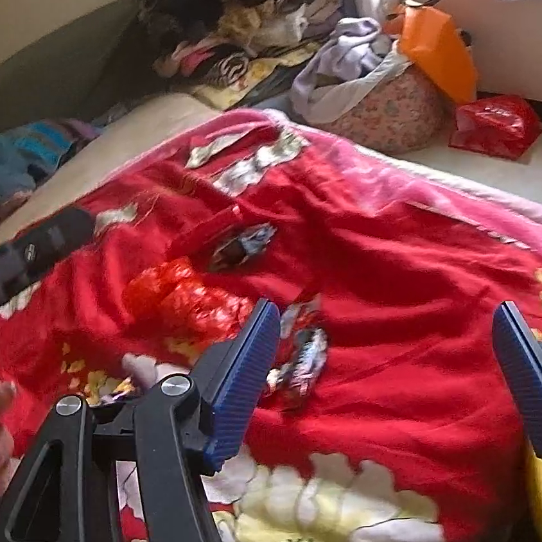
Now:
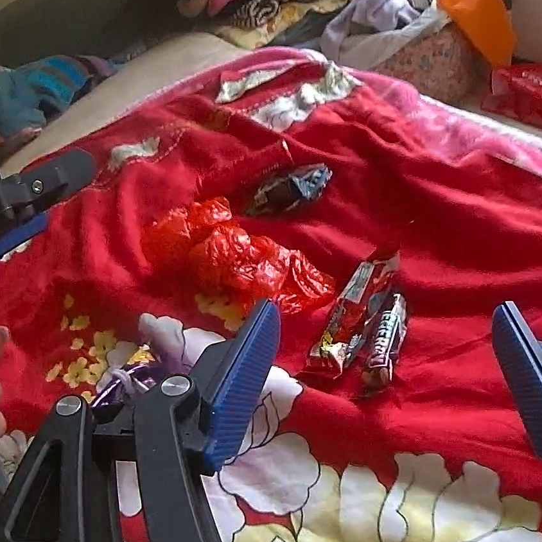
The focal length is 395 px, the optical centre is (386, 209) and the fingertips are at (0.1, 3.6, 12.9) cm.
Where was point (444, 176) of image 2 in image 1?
[363, 226]
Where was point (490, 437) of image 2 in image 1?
[387, 441]
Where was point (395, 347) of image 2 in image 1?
[311, 371]
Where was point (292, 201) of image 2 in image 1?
[243, 257]
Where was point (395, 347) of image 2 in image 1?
[312, 371]
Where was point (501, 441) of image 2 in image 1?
[396, 445]
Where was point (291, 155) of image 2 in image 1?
[241, 217]
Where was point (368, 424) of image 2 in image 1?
[291, 431]
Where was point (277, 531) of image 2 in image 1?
[223, 516]
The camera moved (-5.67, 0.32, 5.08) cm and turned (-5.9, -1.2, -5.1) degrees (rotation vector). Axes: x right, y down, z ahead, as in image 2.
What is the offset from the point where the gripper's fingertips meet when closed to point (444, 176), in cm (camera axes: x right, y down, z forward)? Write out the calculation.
Match in image 1: (363, 226)
Lens distortion: small
With the camera's turn undone = (363, 226) rotated by (5.9, 1.2, 5.1) degrees = (372, 184)
Parallax in x = 372 − 444 = -72 px
Pixels from centre = 372 − 386 = -14 px
Depth = (focal length × move right − pixels from centre × move ahead) ÷ parallax = (395 × (-5.67) − (-14) × 5.08) ÷ (-72) = (-2239.65 − (-71.12)) ÷ (-72) = -2168.53 ÷ (-72) = 30.1 cm
Right of the camera = (x − centre x) × depth ÷ focal length = (444 − 386) × 30.1 ÷ 395 = 4.4 cm
Down from the camera = (y − centre y) × depth ÷ focal length = (176 − 209) × 30.1 ÷ 395 = -2.5 cm
From the fingertips = (right, down, depth) − fingertips = (4.4, -2.5, 30.1) − (0.1, 3.6, 12.9) = (4.3, -6.1, 17.2) cm
Would closing now pinch that exact spot? no
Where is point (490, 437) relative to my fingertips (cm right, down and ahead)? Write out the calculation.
Match in image 1: (387, 441)
Lens distortion: too large to triangulate
Depth by eye ≈ 16.0 cm
Right of the camera ≈ 4.9 cm
Down from the camera ≈ 10.8 cm
From the fingertips = (right, down, depth) − fingertips = (4.9, 10.8, 16.0) − (0.1, 3.6, 12.9) = (4.8, 7.2, 3.1) cm
Would closing now pinch that exact spot? no
